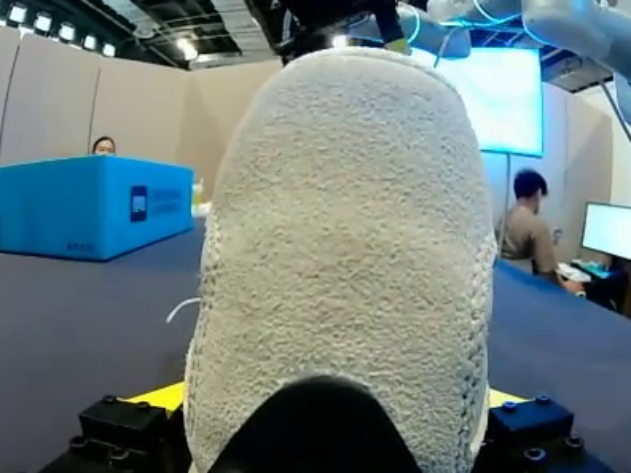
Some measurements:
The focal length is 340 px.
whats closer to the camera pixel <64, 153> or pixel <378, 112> pixel <378, 112>
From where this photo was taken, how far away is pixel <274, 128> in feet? 0.2 ft
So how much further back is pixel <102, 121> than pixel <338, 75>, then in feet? 6.5 ft
